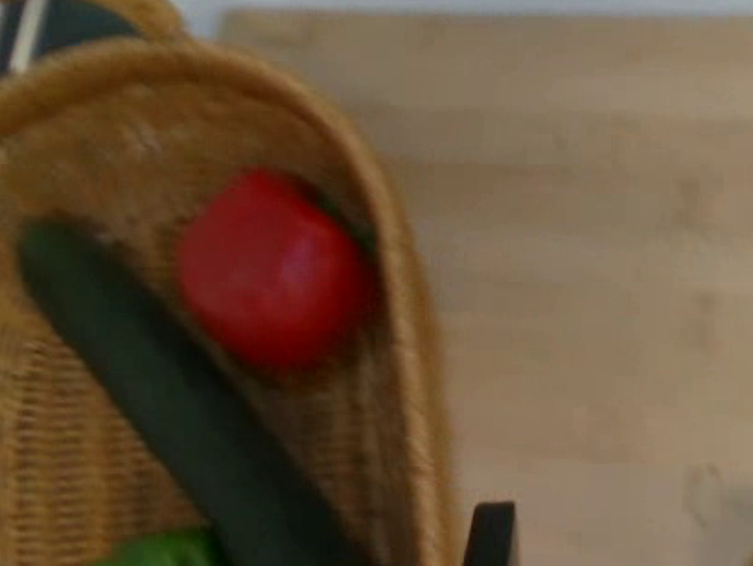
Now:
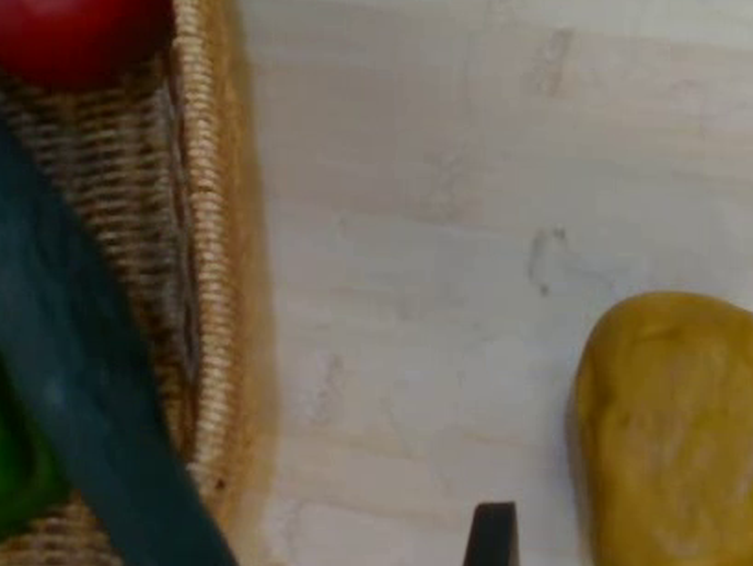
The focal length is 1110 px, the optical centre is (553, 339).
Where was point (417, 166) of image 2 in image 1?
[584, 413]
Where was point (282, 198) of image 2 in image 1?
[470, 445]
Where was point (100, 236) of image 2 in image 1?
[319, 485]
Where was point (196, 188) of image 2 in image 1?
[413, 465]
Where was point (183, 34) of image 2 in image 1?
[397, 334]
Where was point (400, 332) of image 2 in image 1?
[577, 563]
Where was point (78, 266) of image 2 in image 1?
[317, 530]
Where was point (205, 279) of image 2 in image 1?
[423, 543]
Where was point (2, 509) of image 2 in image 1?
out of view
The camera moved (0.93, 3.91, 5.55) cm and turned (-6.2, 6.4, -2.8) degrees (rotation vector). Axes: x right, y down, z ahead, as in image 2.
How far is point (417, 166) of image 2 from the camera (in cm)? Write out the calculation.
Same point in image 1: (584, 413)
Lens distortion: small
With the camera's turn undone = (584, 413) rotated by (6.2, -6.4, 2.8) degrees = (459, 291)
Shift in y = 291 - 166 = 125 px
Pixels from centre = 291 - 339 = -48 px
Depth = (focal length * move down - pixels from centre * move ahead) / shift = (1110 * 3.91 - (-48) * 5.55) / 125 = (4340.1 - (-266.4)) / 125 = 4606.5 / 125 = 36.9 cm
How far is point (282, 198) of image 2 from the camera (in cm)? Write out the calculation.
Same point in image 1: (470, 445)
Lens distortion: small
With the camera's turn undone = (470, 445) rotated by (6.2, -6.4, 2.8) degrees = (342, 318)
Shift in y = 318 - 198 = 120 px
Pixels from centre = 318 - 339 = -21 px
Depth = (focal length * move down - pixels from centre * move ahead) / shift = (1110 * 3.91 - (-21) * 5.55) / 120 = (4340.1 - (-116.55)) / 120 = 4456.65 / 120 = 37.1 cm
